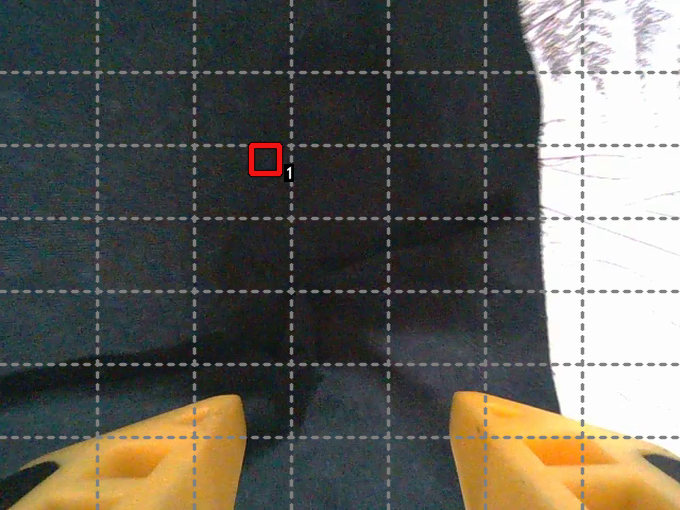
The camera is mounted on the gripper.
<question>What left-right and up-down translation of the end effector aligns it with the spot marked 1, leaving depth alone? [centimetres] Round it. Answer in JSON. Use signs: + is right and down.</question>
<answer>{"right_cm": -2, "down_cm": -5}</answer>
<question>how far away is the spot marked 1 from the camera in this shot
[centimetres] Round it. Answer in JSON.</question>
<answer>{"result_cm": 10}</answer>
